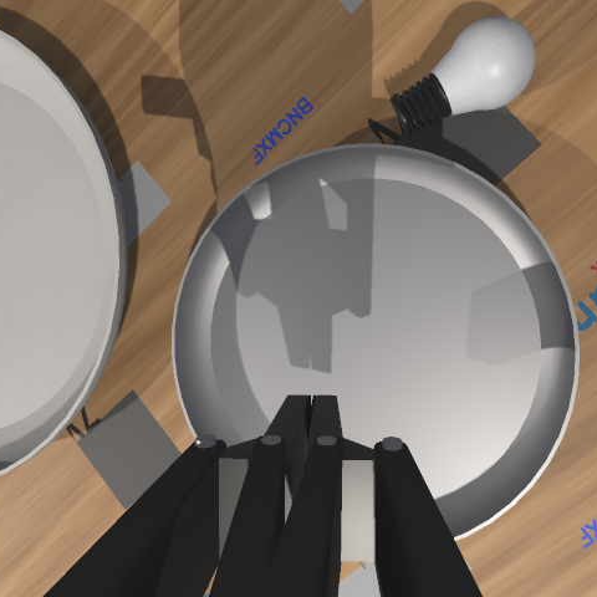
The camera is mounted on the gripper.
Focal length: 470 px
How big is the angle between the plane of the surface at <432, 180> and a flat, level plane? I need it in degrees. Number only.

40

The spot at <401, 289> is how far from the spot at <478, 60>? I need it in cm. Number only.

8.4

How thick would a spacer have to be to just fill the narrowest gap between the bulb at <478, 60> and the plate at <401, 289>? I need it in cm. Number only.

0.5

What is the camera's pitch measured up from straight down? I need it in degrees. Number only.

18

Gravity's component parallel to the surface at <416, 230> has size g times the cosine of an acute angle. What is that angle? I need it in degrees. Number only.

90

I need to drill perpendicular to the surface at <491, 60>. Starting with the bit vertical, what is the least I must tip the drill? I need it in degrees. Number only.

18

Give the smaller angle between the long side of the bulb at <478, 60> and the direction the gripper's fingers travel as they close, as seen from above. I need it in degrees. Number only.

28

